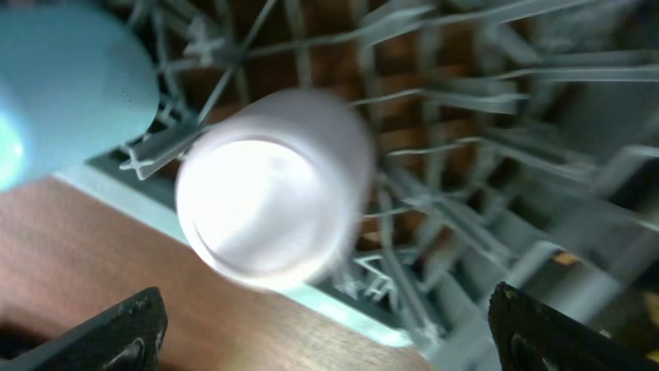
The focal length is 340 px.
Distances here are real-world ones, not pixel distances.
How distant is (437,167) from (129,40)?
0.632 ft

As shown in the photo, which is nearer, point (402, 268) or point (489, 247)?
point (489, 247)

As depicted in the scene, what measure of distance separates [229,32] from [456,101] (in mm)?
139

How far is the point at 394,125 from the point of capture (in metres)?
0.214

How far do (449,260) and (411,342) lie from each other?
70 mm

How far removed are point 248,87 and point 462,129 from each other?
13.9cm

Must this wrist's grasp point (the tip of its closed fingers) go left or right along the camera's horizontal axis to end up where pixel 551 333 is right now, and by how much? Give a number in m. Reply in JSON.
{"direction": "right", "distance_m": 0.048}

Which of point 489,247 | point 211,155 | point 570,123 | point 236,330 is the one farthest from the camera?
point 236,330

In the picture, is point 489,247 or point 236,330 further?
point 236,330

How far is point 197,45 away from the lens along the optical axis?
0.172 metres

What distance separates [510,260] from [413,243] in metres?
0.063

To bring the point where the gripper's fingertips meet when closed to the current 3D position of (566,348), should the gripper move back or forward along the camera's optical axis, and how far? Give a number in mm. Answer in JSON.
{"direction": "back", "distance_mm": 29}

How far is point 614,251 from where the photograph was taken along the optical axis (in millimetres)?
169

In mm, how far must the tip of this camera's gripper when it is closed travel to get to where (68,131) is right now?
121

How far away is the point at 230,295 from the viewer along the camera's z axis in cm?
25.4

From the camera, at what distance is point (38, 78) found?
11.9cm

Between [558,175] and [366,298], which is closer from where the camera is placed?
[558,175]

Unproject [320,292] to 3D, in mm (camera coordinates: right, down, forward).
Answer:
(-7, 71, 224)

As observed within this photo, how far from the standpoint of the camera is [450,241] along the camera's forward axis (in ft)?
0.805

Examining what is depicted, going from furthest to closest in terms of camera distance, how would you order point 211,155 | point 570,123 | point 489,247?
point 570,123 → point 489,247 → point 211,155

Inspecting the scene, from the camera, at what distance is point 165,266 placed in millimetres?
240

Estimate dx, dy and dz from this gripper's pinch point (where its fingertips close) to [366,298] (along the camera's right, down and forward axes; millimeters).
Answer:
(27, 49, 153)

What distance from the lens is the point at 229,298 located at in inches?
10.04

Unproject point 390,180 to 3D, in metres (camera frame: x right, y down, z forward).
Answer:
(0.039, -0.004, 0.220)

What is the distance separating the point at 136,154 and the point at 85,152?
0.036 metres

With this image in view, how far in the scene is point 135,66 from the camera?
164 millimetres

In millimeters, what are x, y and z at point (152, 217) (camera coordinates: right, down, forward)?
(-102, 18, 190)
